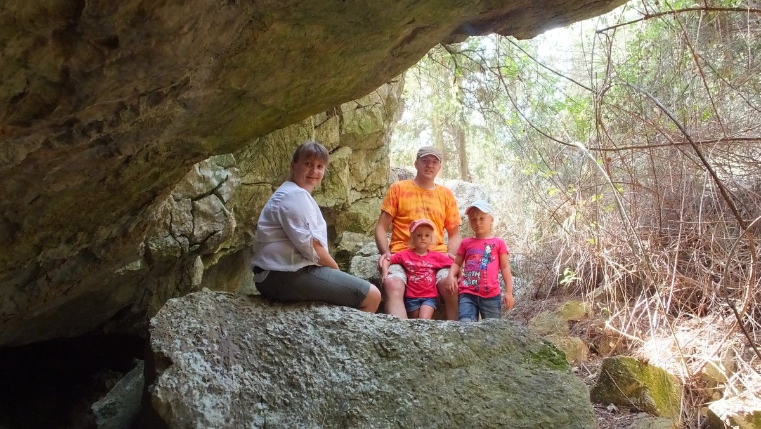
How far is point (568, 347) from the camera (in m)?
4.547
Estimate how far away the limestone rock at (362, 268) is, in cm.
441.4
